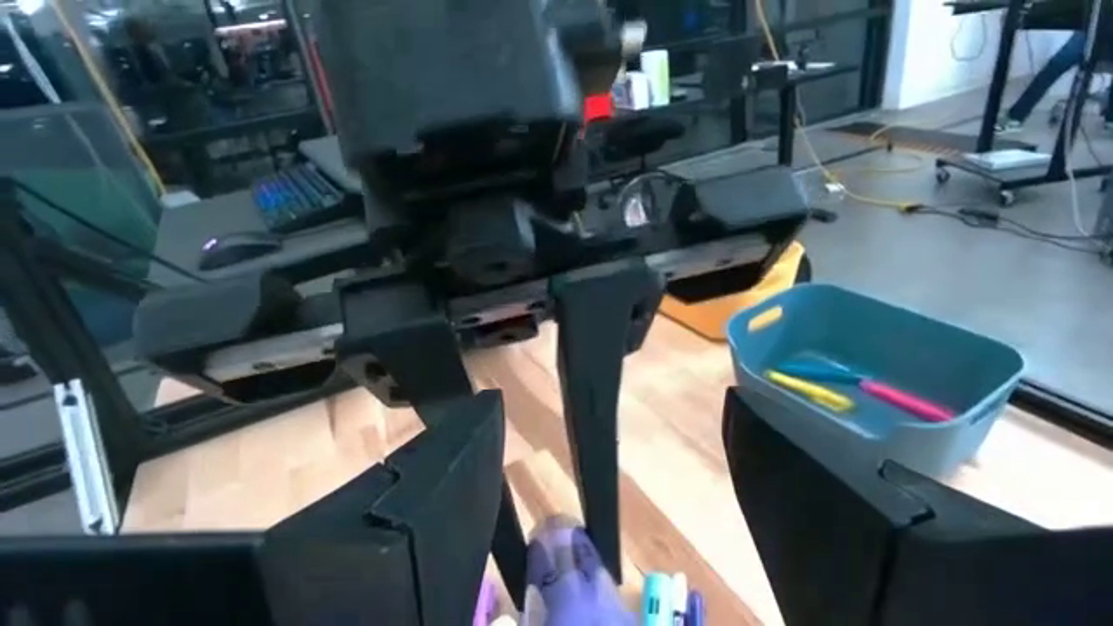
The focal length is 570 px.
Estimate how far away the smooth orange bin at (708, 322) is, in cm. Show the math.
Physical size ≈ 14.4 cm
Opposite edges: (682, 323), (798, 274)
Size in pixels = sqrt((798 - 682)^2 + (323 - 274)^2) = 126 px
Depth = focal length * physical size / size in pixels = 570 * 14.4 / 126 = 65.1 cm
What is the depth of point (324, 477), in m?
0.525
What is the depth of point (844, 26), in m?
4.553
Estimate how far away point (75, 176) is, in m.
2.113
